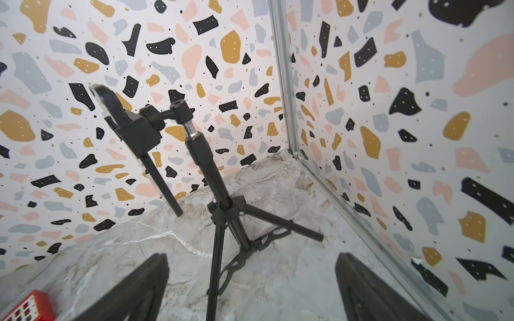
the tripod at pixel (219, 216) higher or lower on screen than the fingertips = higher
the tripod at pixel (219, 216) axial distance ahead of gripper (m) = 0.158
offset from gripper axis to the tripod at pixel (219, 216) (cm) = left by 5.6 and down by 11.9
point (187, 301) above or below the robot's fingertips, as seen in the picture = below
